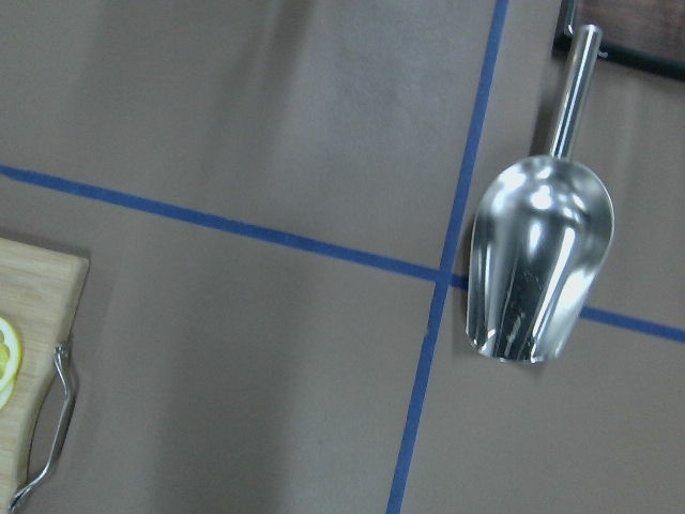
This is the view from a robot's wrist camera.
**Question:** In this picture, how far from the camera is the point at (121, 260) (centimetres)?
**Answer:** 36.9 centimetres.

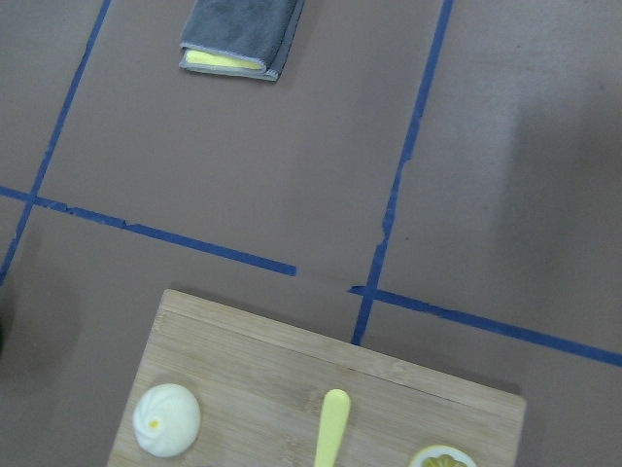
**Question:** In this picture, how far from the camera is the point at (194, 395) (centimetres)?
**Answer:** 40.7 centimetres.

